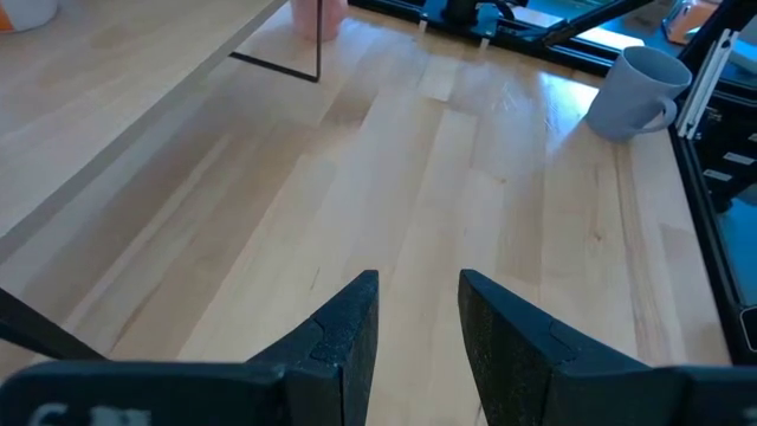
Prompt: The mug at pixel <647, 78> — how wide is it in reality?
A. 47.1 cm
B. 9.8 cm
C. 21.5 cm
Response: B

